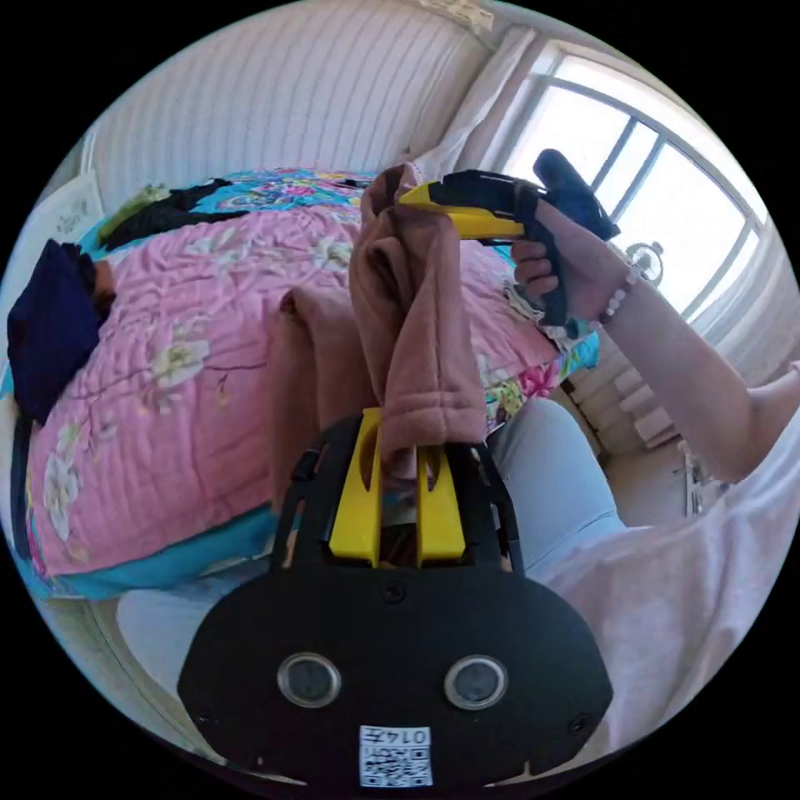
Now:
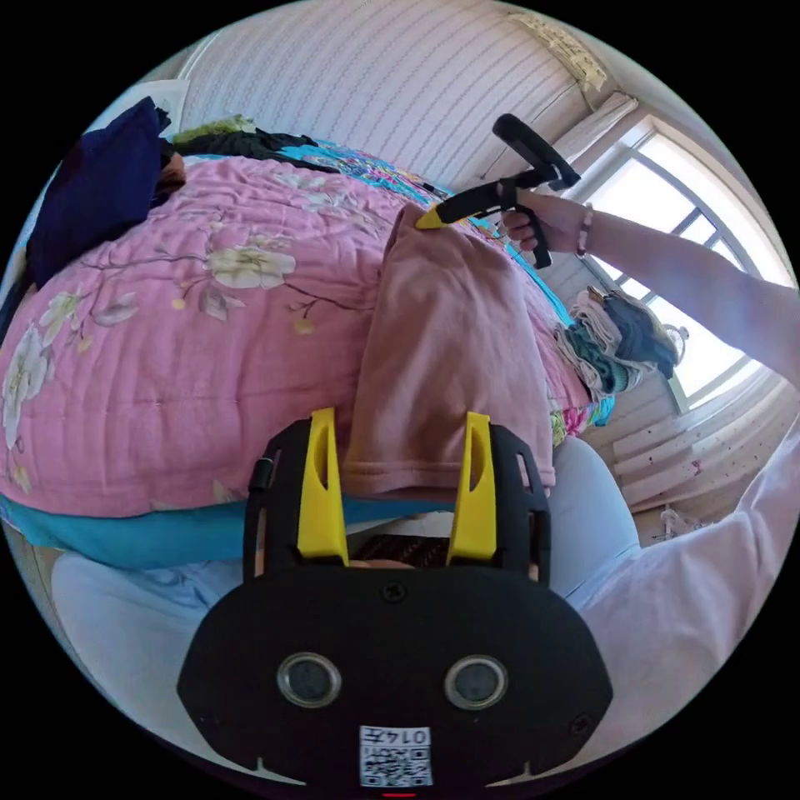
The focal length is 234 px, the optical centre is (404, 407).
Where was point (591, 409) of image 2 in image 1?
[562, 360]
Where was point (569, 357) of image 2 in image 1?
[524, 312]
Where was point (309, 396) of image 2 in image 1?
[235, 451]
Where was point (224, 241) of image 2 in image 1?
[157, 345]
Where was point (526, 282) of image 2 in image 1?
[468, 248]
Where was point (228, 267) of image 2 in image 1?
[164, 369]
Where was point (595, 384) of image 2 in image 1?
[558, 334]
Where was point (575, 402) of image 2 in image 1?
[533, 361]
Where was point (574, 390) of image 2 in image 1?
[531, 348]
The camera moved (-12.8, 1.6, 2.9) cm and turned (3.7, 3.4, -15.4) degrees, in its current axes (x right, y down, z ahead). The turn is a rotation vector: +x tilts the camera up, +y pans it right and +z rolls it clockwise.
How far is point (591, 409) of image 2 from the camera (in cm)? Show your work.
Match in image 1: (562, 360)
Lens distortion: too large to triangulate
Estimated depth ≈ 56.6 cm
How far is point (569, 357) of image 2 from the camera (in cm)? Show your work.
Match in image 1: (524, 312)
Lens distortion: too large to triangulate
Estimated depth ≈ 58.1 cm
